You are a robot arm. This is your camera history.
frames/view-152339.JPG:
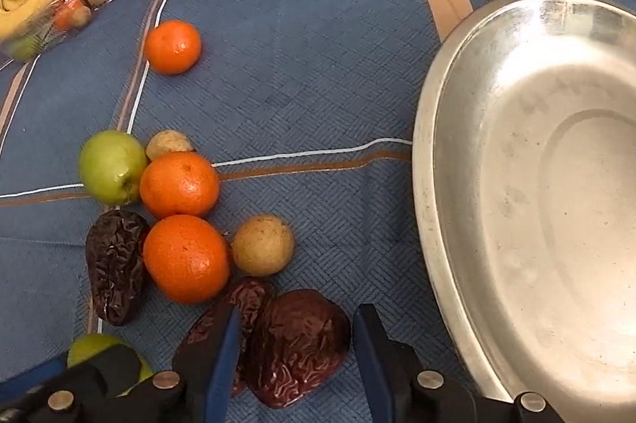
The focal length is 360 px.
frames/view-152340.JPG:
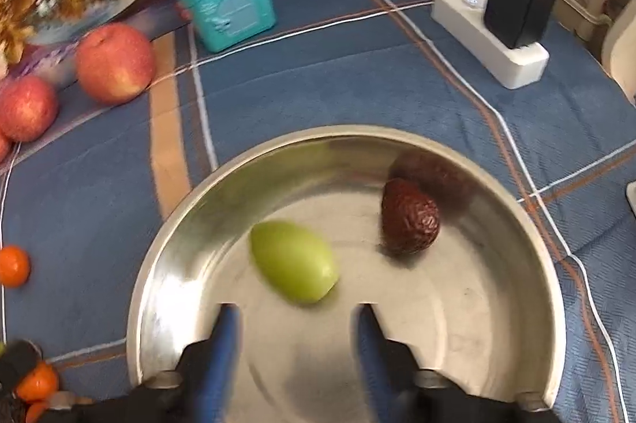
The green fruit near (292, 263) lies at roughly 0.183 m from the camera.
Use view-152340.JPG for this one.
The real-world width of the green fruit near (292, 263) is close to 0.039 m.
